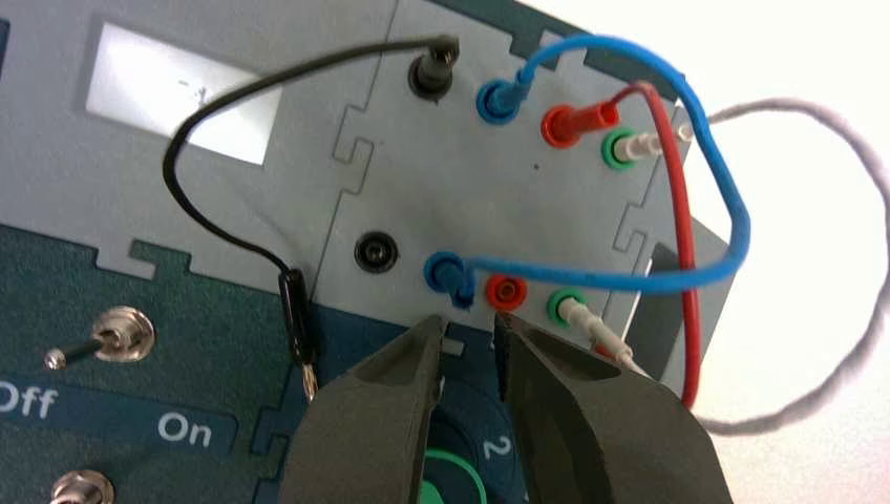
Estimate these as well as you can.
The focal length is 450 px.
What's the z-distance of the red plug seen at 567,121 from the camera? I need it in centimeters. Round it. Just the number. 14
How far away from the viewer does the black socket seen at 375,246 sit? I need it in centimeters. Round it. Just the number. 14
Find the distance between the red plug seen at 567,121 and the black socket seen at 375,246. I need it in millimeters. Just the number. 72
